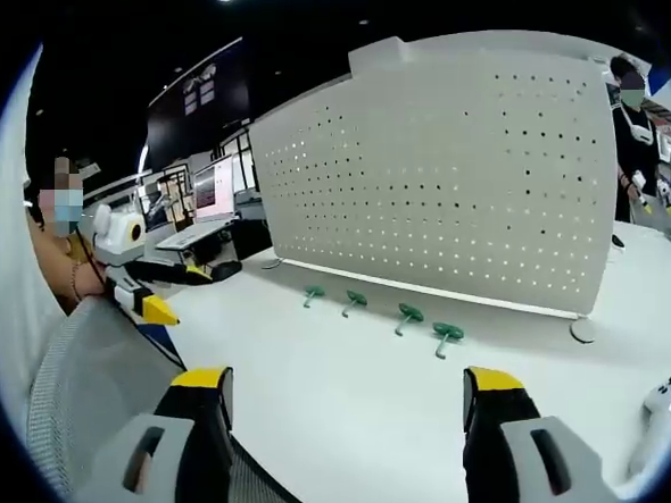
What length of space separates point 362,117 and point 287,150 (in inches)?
7.82

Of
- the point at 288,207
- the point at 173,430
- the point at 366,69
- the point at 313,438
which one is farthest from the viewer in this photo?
the point at 366,69

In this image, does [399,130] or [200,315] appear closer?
[399,130]

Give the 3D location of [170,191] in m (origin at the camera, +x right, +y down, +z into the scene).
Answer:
(-3.335, -1.233, 3.904)

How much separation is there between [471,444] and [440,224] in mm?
317

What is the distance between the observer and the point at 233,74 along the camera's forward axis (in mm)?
582

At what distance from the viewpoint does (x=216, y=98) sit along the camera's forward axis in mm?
625

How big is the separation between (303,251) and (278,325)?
0.231 metres

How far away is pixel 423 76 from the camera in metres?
0.253

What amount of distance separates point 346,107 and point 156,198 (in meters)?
5.223

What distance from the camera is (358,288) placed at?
44.4cm

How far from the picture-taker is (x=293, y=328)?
35.9 centimetres

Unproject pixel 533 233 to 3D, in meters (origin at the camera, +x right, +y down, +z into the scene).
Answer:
(0.262, -0.027, 0.239)

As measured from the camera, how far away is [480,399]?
0.067 meters

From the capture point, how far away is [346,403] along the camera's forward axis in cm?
21.5

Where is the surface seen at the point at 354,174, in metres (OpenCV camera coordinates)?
(0.031, -0.132, 0.395)

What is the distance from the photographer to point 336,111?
0.367 metres

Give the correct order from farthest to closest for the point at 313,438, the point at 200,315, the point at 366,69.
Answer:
the point at 366,69 → the point at 200,315 → the point at 313,438

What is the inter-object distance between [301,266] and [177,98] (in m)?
0.854

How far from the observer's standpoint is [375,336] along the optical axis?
0.312 metres

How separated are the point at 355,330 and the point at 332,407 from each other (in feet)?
0.427

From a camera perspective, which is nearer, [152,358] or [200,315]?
[152,358]
